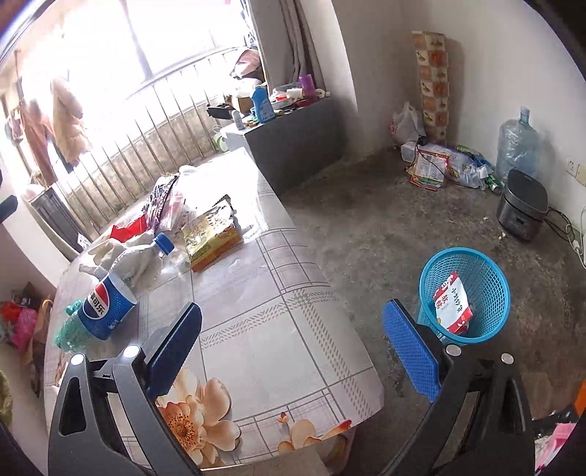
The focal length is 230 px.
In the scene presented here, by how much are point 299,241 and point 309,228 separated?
2.376 feet

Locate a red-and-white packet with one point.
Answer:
(451, 304)

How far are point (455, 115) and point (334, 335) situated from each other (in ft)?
5.234

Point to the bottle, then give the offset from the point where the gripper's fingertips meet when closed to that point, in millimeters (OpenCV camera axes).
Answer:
[106,304], offset (-239, 44, 80)

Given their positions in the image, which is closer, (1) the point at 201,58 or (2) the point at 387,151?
(2) the point at 387,151

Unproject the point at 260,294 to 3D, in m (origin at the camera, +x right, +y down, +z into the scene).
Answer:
(-0.031, 0.053, 0.224)

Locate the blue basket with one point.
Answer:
(483, 293)

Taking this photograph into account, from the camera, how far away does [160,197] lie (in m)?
0.359

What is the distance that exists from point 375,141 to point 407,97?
426 millimetres

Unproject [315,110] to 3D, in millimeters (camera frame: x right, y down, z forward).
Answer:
(132, -723, 1080)

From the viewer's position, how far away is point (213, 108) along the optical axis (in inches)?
60.04

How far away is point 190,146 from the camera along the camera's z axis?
2.082m

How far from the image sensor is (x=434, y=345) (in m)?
0.064

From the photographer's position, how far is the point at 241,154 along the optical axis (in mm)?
508

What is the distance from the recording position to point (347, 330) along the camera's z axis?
0.189 m

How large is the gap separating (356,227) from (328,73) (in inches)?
38.65

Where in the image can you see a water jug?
[516,147]

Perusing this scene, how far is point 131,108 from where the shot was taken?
4.948ft

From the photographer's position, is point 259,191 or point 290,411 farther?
point 259,191

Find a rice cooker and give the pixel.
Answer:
(522, 205)

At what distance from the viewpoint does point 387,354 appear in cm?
55.3

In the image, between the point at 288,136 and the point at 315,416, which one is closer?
the point at 315,416
